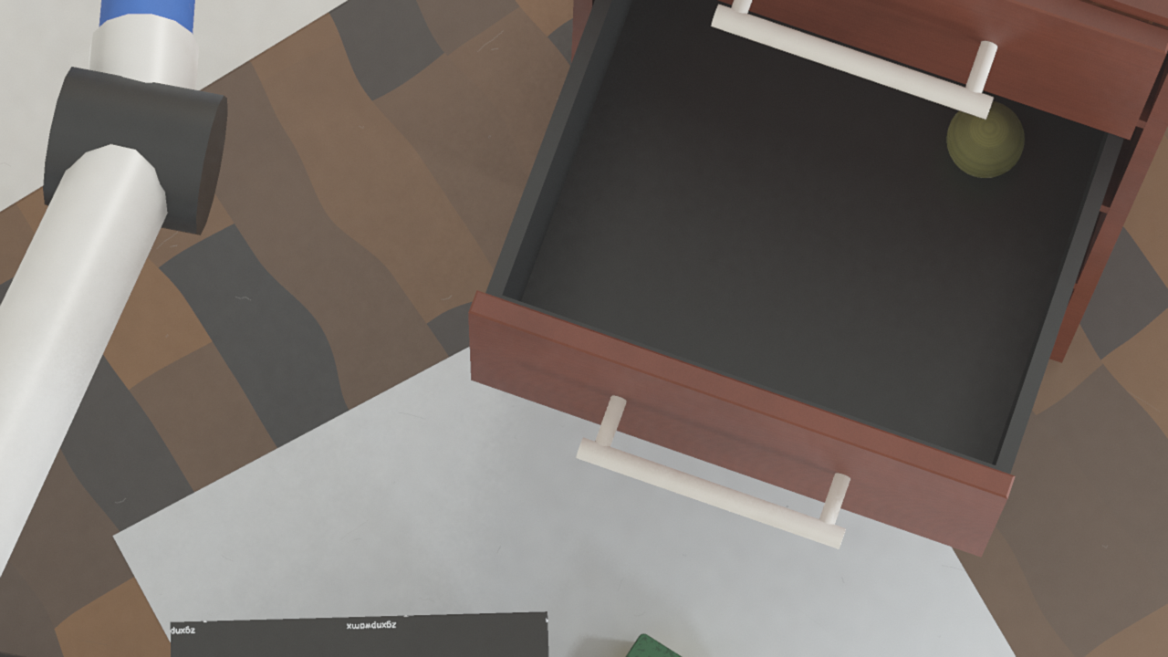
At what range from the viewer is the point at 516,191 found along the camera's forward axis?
8.845 feet

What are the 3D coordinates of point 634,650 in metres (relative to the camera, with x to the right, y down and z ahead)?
(0.028, 0.181, 2.597)

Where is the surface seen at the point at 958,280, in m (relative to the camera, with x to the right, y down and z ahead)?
(0.192, -0.025, 2.371)

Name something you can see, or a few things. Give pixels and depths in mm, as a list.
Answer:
- ball (985, 141): 2350 mm

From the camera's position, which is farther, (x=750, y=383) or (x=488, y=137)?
(x=488, y=137)

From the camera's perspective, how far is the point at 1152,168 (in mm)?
2705

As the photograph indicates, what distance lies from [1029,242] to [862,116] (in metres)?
0.109

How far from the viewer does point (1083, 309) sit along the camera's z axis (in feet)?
8.409

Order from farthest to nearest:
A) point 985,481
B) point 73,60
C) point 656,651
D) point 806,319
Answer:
point 73,60
point 656,651
point 806,319
point 985,481

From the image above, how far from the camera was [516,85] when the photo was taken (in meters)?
2.713

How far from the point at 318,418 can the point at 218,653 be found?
0.354 meters

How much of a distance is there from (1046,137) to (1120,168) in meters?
0.041

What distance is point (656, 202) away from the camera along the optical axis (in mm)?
2380

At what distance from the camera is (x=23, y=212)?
8.820 ft

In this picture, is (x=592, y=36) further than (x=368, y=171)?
No

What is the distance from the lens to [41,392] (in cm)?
231.0

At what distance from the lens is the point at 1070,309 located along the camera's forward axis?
2.571 metres

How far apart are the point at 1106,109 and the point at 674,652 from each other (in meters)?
0.520
